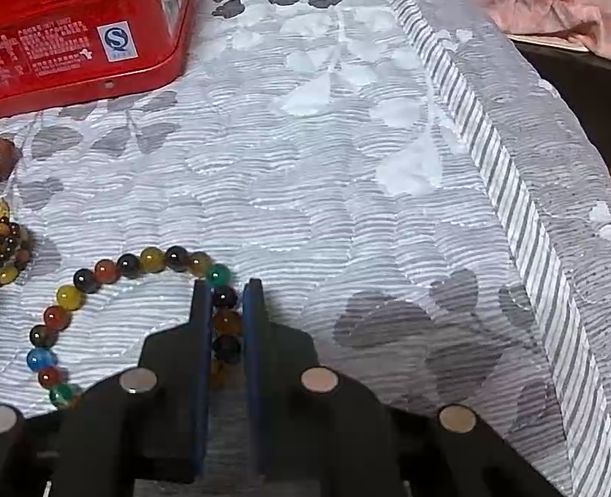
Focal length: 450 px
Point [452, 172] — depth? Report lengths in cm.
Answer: 15.7 centimetres
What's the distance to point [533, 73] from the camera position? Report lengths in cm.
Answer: 19.6 centimetres
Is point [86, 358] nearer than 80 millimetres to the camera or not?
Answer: no
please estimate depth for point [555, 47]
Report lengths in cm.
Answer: 62.7 centimetres
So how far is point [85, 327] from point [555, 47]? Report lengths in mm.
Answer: 793 millimetres
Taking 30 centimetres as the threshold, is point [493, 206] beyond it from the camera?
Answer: no
